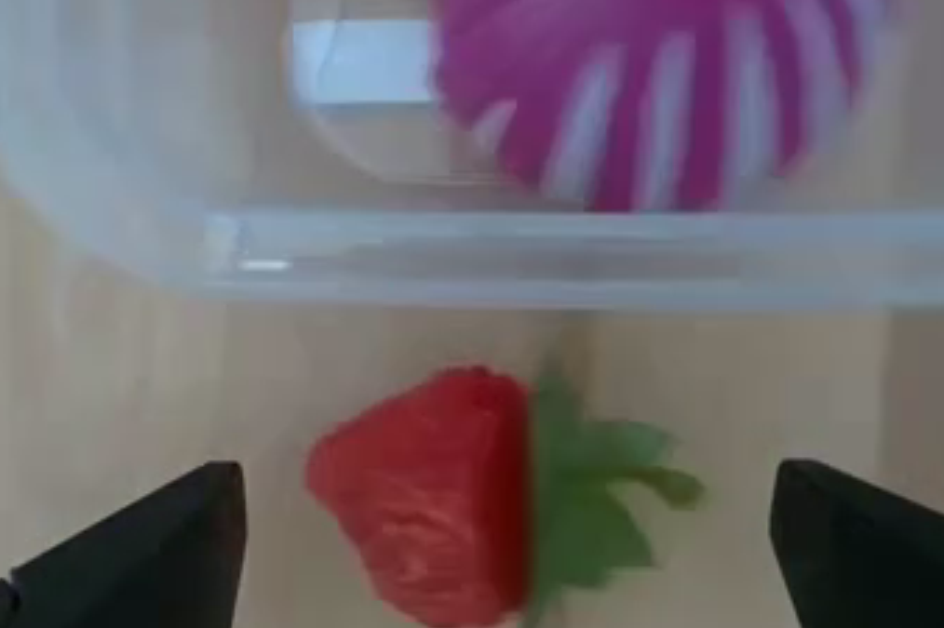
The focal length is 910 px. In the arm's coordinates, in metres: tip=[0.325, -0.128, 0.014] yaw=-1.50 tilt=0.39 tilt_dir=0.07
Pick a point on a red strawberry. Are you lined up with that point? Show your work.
Red strawberry: at (417, 467)
Going straight down, the gripper lands at: (518, 508)
Error right in the image ≈ -0.013 m
Error up in the image ≈ 0.005 m
Image right, in the arm's axes = (cos(yaw), sin(yaw)) = (cos(-1.50), sin(-1.50)) = (0.071, -0.997)
Image up, in the arm's axes = (-sin(yaw), cos(yaw)) = (0.997, 0.071)
Move = error right × image right + error up × image up = -0.013 × (0.071, -0.997) + 0.005 × (0.997, 0.071) = (0.004, 0.013) m
Goal = tip + move = (0.325, -0.128) + (0.004, 0.013) = (0.329, -0.115) m
Length of the move = √(0.004² + 0.013²) = 0.014 m
Lined up (within 0.02 m)? 0.014 < 0.02, so yes
